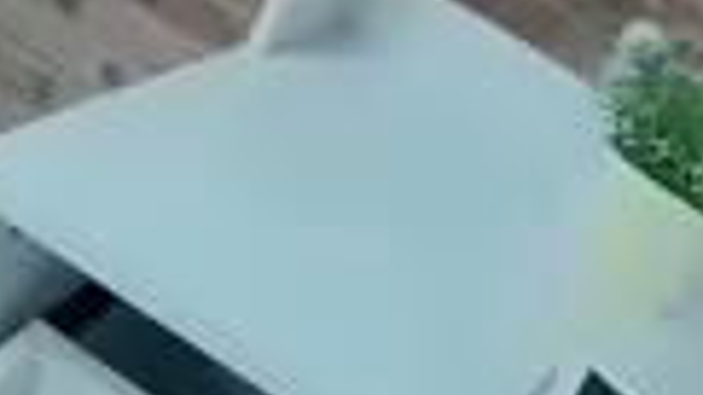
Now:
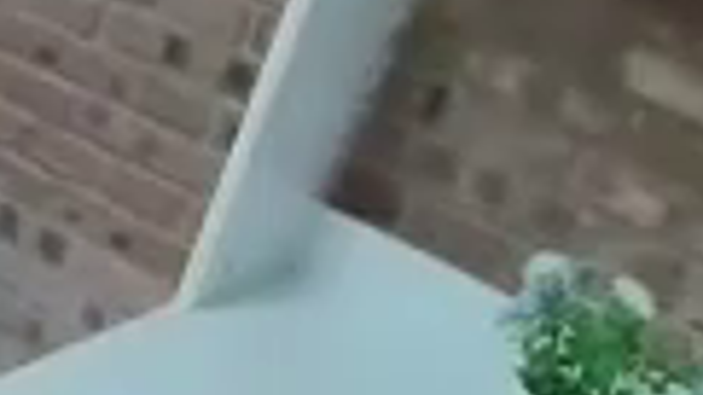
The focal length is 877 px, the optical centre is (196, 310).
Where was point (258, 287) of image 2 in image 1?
[318, 39]
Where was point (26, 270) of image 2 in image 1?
[38, 22]
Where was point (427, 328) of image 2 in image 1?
[495, 93]
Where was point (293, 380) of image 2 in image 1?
[374, 132]
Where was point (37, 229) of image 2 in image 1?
out of view
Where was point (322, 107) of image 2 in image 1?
out of view
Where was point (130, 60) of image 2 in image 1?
out of view
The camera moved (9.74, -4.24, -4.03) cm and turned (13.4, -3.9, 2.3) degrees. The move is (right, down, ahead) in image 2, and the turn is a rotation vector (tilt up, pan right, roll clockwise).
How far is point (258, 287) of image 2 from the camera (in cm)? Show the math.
Match in image 1: (318, 39)
Lens distortion: too large to triangulate
Depth ≈ 84.3 cm
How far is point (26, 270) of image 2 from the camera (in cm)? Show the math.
Match in image 1: (38, 22)
Lens distortion: too large to triangulate
Depth ≈ 117.6 cm
